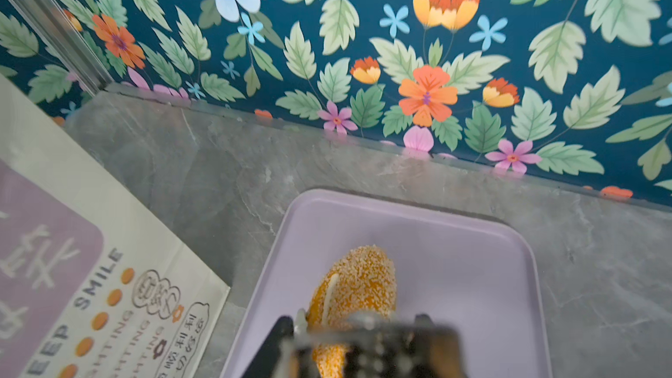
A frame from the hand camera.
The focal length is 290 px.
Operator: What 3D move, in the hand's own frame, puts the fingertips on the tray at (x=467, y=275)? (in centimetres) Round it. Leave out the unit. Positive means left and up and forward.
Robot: -12, -14, 16
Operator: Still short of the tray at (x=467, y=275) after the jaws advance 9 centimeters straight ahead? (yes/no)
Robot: Yes.
